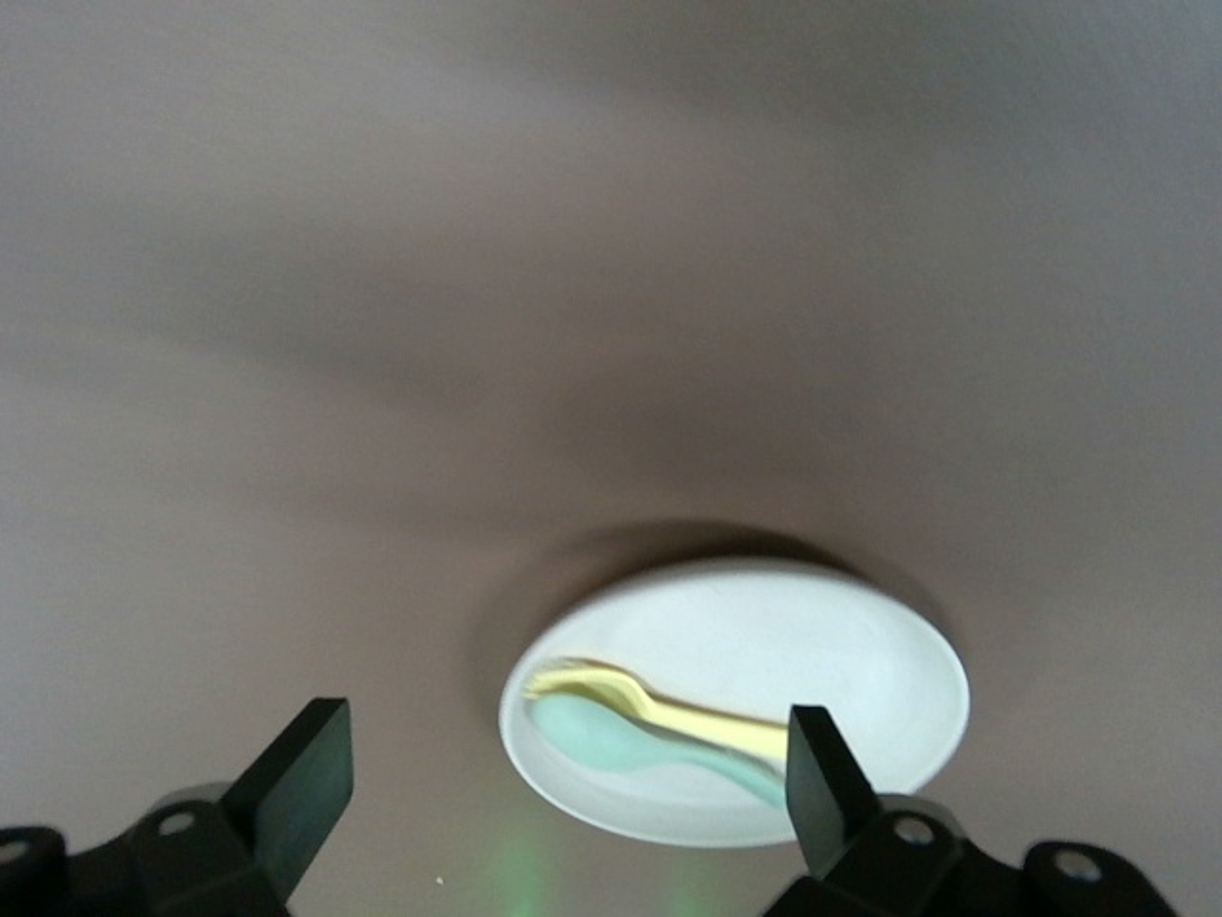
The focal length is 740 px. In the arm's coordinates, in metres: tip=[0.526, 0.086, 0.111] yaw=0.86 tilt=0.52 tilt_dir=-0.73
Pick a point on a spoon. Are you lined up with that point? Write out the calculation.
Spoon: at (587, 730)
Where the gripper would land: (588, 448)
Offset right in the image ~ -0.007 m
Offset up in the image ~ -0.141 m
Image right, in the arm's axes = (cos(yaw), sin(yaw)) = (cos(0.86), sin(0.86)) = (0.652, 0.758)
Image up, in the arm's axes = (-sin(yaw), cos(yaw)) = (-0.758, 0.652)
Move = offset right * image right + offset up * image up = -0.007 * (0.652, 0.758) + (-0.141) * (-0.758, 0.652) = (0.102, -0.097) m
Target = tip + move = (0.526, 0.086) + (0.102, -0.097) = (0.628, -0.011) m
Distance to move = sqrt(0.102**2 + (-0.097)**2) = 0.141 m
Lined up (within 0.02 m)? 0.141 >= 0.02, so no
